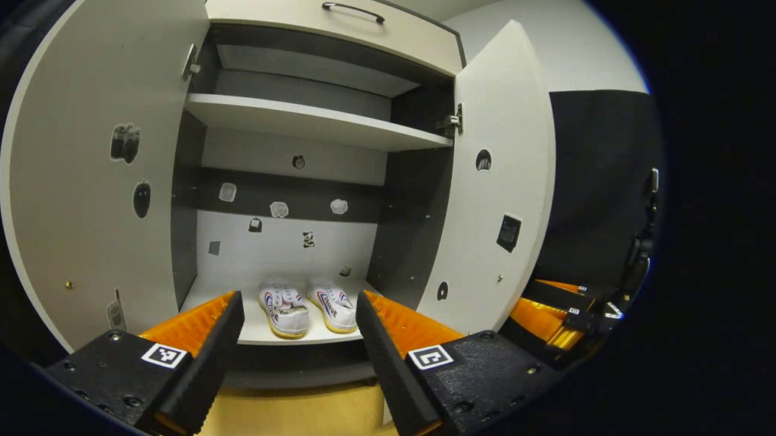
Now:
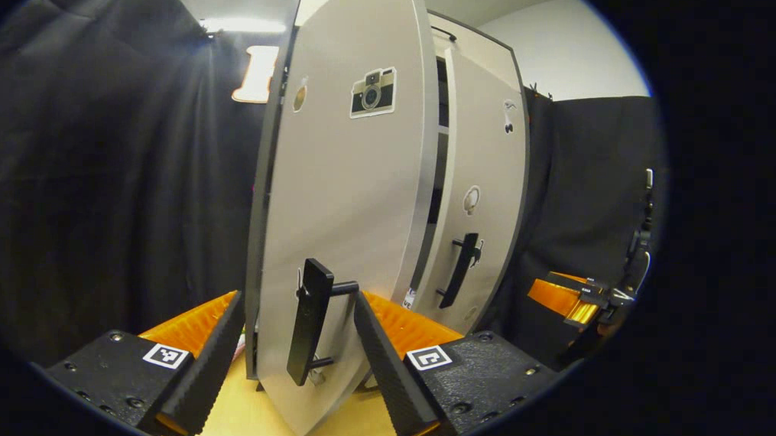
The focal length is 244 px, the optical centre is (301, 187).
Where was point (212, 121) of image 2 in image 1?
hidden
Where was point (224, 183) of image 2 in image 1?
hidden
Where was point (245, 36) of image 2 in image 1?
hidden
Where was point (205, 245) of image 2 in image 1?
hidden
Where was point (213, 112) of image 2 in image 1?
hidden
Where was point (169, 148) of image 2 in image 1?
hidden
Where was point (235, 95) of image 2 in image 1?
hidden
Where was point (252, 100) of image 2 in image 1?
hidden
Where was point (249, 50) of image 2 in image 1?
hidden
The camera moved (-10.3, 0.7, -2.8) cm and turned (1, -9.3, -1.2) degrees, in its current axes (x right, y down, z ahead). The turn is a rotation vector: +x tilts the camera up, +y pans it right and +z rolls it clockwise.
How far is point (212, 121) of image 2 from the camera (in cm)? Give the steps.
Same point in image 1: hidden, so can't triangulate
Estimated depth ~ 79.2 cm
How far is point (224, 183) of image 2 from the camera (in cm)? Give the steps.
Same point in image 1: hidden, so can't triangulate
Estimated depth ~ 80.4 cm
